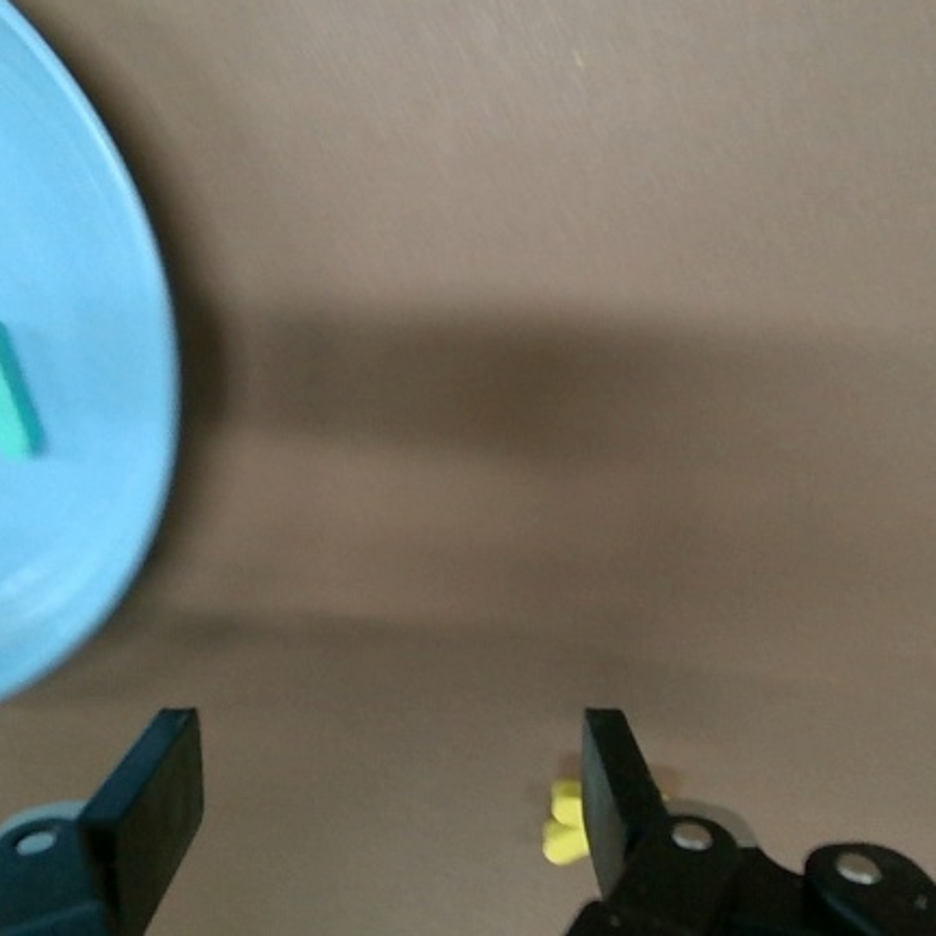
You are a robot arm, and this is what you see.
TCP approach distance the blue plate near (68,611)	0.040 m
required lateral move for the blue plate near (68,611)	left
